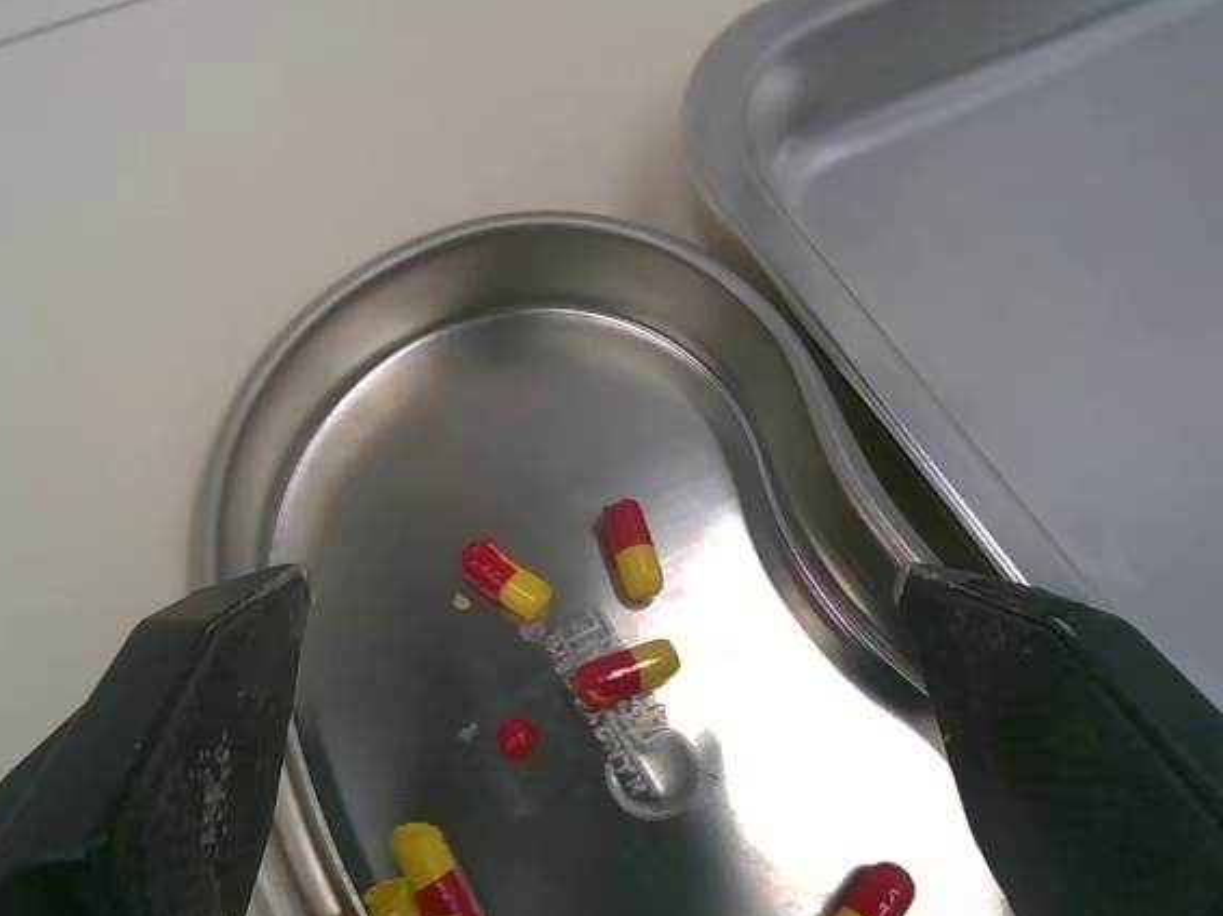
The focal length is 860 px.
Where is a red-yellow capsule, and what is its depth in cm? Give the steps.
Location: (610, 679)
Edge pixels: (575, 693), (674, 654)
Size in the image = √((674 - 575)² + (693 - 654)²) = 106 px
Real size ≈ 1.8 cm
Distance = focal length · real size / size in the image = 860 · 1.8 / 106 = 14.6 cm
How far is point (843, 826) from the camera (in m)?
0.14
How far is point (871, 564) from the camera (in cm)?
13.9
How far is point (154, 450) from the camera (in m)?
0.17
